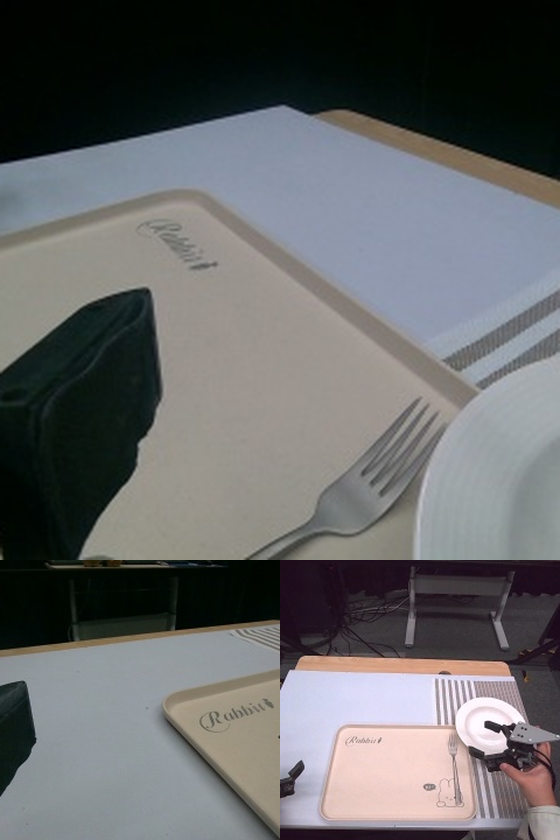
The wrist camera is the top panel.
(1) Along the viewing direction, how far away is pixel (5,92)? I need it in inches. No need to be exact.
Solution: 25
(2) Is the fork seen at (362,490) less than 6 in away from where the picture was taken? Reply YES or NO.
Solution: NO.
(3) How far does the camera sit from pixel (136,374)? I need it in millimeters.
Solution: 82
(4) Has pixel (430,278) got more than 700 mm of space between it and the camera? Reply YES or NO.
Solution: NO.
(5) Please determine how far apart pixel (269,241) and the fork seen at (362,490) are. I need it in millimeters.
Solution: 203
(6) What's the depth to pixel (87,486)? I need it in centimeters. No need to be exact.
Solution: 7
